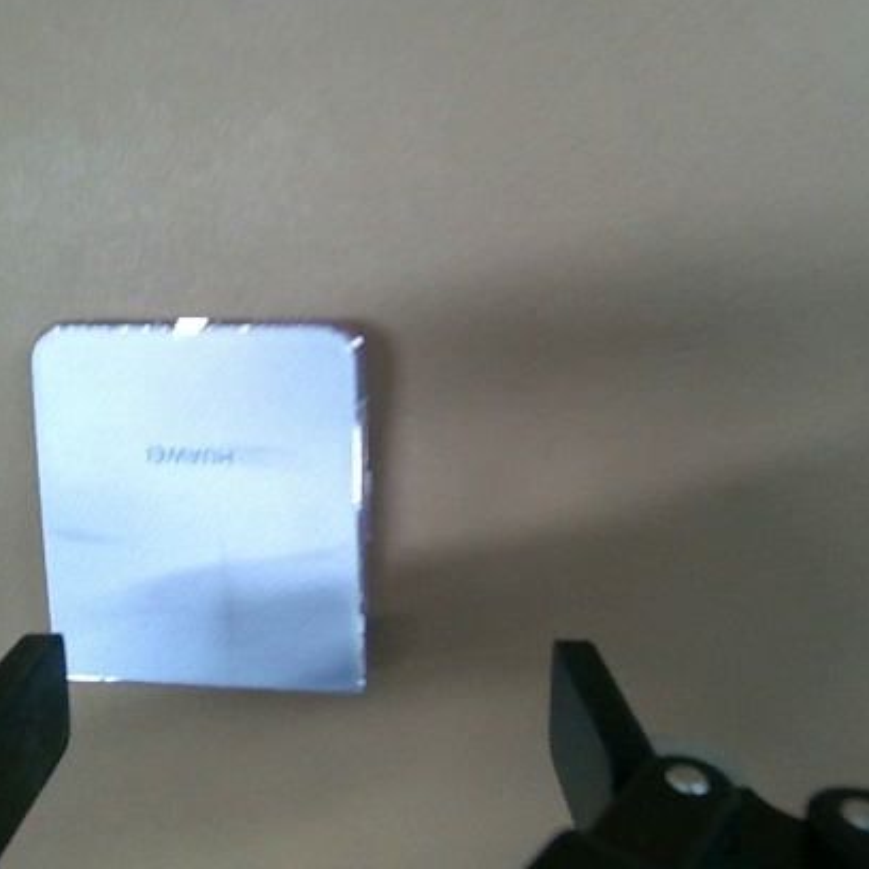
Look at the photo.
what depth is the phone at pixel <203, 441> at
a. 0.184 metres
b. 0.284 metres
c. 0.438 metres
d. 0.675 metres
a
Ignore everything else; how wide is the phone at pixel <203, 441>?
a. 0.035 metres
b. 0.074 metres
b
